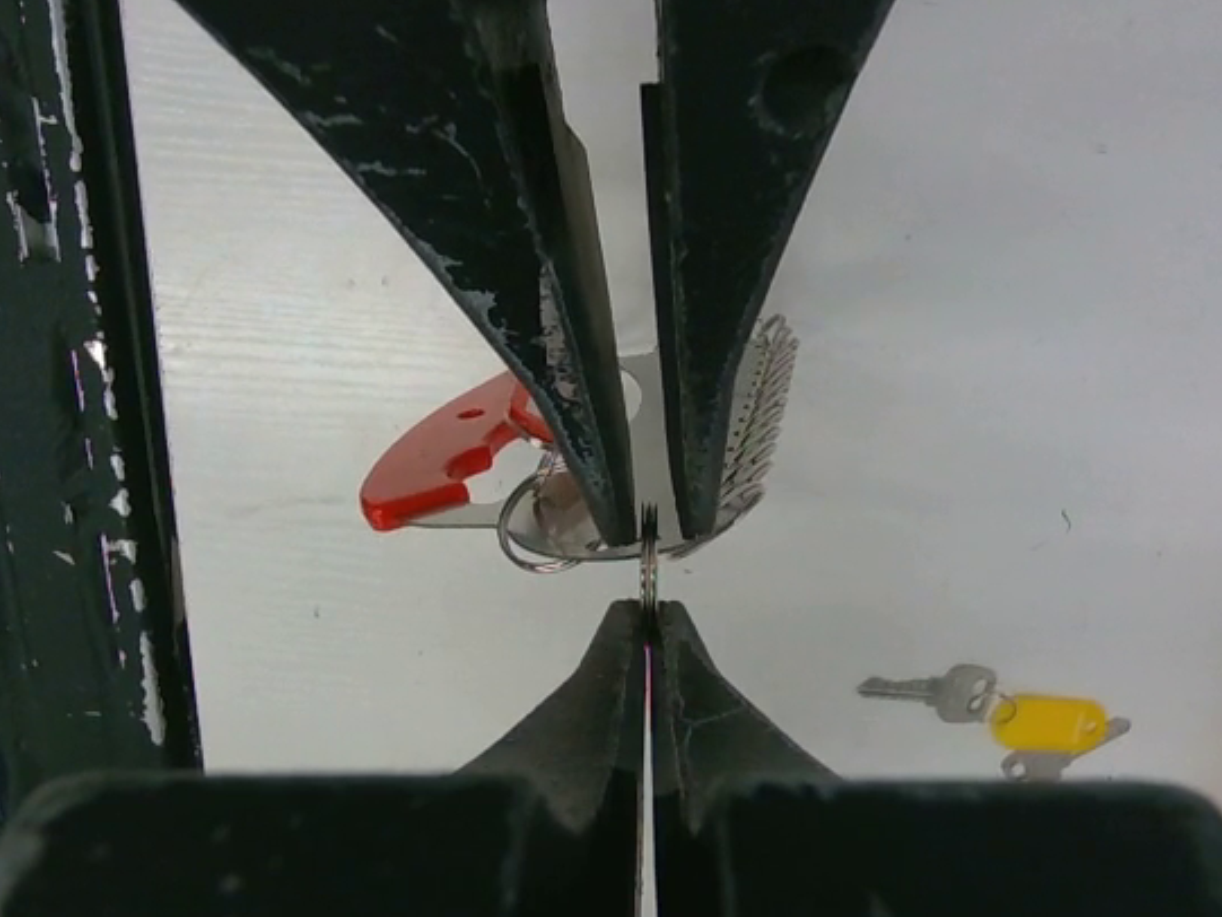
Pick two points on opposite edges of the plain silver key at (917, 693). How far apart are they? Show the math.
True size ≈ 5.3 cm
Edges: (859, 693), (992, 693)
Size in the image = 992 − 859 = 133 px
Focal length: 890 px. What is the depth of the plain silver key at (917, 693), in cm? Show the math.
Depth = focal length × true size / size in the image = 890 × 5.3 / 133 = 35.5 cm
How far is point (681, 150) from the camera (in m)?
0.076
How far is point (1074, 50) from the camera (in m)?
0.253
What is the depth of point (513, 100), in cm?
7.6
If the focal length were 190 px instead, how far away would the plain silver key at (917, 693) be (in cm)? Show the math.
Depth = focal length × true size / size in the image = 190 × 5.3 / 133 = 7.6 cm
